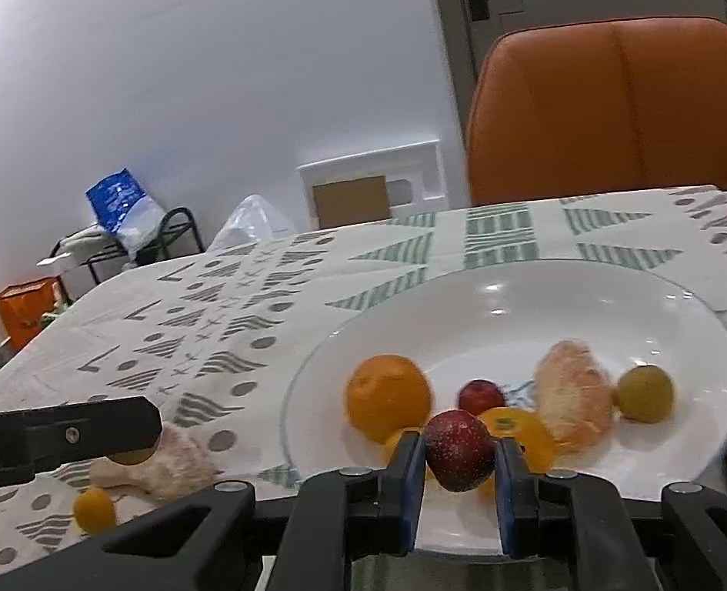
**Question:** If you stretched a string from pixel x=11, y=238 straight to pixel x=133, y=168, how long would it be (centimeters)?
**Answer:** Around 88.0 cm.

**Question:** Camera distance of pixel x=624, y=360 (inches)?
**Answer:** Depth: 10.3 in.

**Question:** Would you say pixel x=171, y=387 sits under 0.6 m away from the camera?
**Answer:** yes

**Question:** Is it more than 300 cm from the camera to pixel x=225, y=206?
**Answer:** no

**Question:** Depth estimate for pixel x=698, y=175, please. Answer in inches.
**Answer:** I'd estimate 26.1 in.

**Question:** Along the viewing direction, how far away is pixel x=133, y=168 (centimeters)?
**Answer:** Around 200.0 cm.

